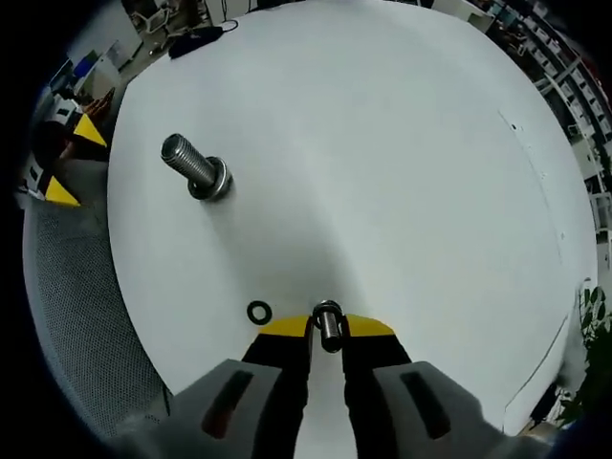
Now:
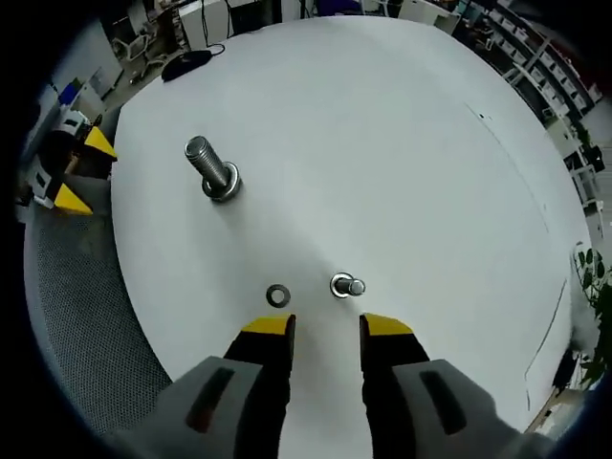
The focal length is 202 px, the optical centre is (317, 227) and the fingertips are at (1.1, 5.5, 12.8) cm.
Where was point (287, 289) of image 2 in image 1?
[268, 305]
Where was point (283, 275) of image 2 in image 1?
[271, 278]
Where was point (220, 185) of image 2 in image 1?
[207, 185]
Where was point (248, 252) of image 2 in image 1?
[236, 255]
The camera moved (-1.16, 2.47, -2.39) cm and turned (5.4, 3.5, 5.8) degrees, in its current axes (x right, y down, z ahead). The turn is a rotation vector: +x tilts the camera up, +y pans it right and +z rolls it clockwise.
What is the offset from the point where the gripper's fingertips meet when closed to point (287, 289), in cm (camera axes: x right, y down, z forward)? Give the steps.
Match in image 1: (268, 305)
Lens distortion: too large to triangulate
Depth by eye ≈ 15.5 cm
Right of the camera ≈ -2.4 cm
Down from the camera ≈ 5.0 cm
Offset = (right, down, depth) - fingertips = (-2.4, 5.0, 15.5) - (1.1, 5.5, 12.8) = (-3.5, -0.5, 2.7) cm
Between the fingers? no
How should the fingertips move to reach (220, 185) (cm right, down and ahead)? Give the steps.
Match in image 1: (207, 185)
Lens distortion: too large to triangulate
Depth by eye ≈ 15.5 cm
Right of the camera ≈ -8.3 cm
Down from the camera ≈ -3.5 cm
Offset = (right, down, depth) - fingertips = (-8.3, -3.5, 15.5) - (1.1, 5.5, 12.8) = (-9.4, -9.0, 2.7) cm
Between the fingers? no
